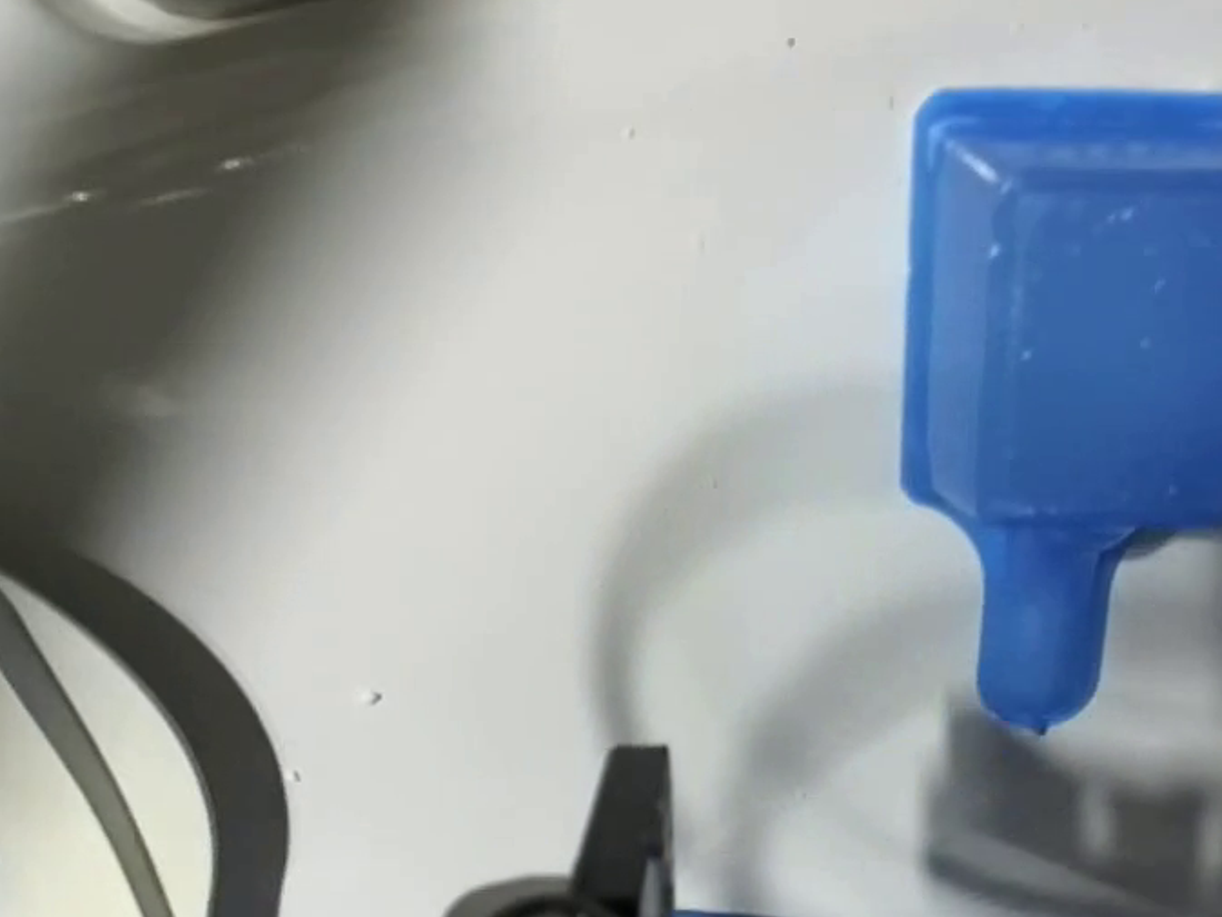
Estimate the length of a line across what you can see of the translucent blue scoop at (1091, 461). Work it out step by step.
True size ~ 12.1 cm
Edges: (1083, 707), (1105, 91)
Size in pixels = sqrt((1105 - 1083)**2 + (707 - 91)**2) = 616 px
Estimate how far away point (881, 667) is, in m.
0.28
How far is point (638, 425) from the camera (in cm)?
25.6
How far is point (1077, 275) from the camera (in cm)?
20.4
